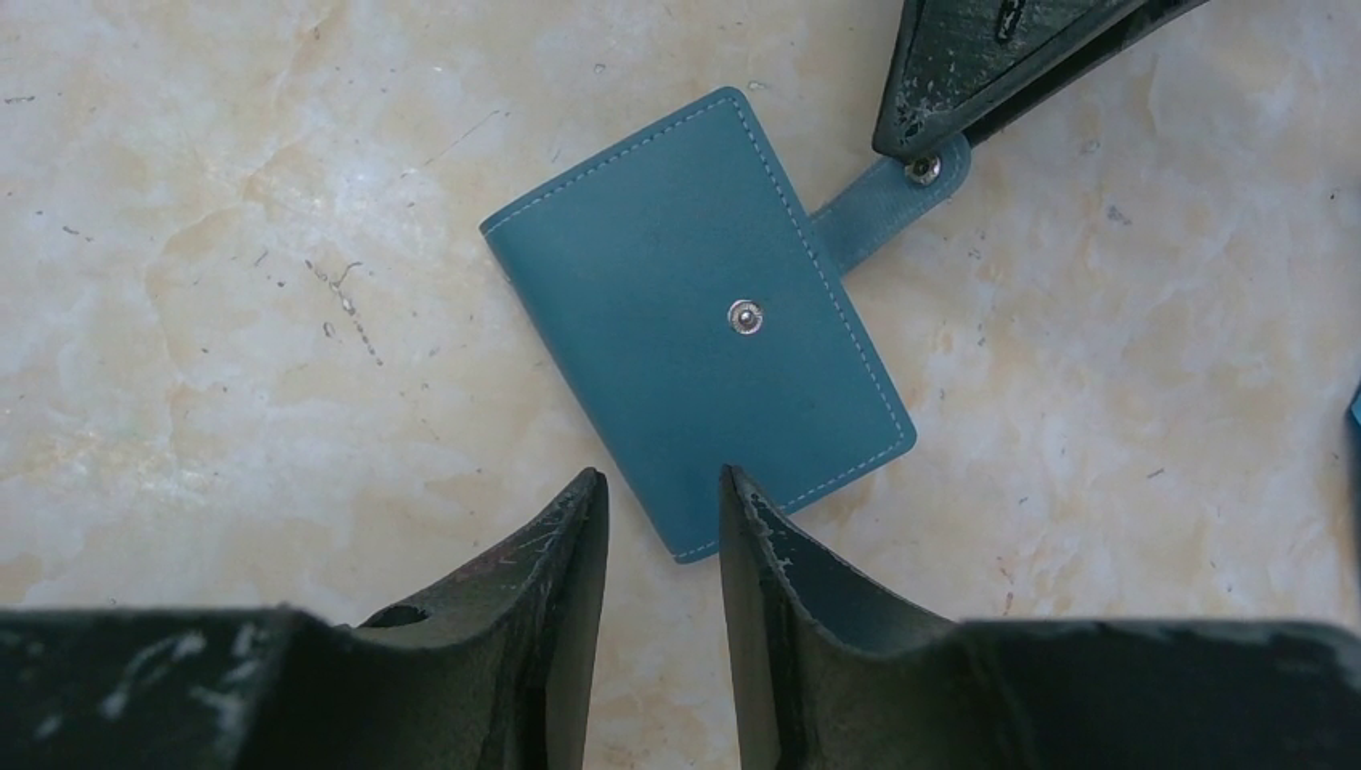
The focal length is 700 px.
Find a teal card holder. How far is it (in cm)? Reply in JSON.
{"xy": [673, 268], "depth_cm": 17.2}
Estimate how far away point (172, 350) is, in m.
0.174
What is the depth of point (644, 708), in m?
0.205
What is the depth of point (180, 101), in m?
0.172
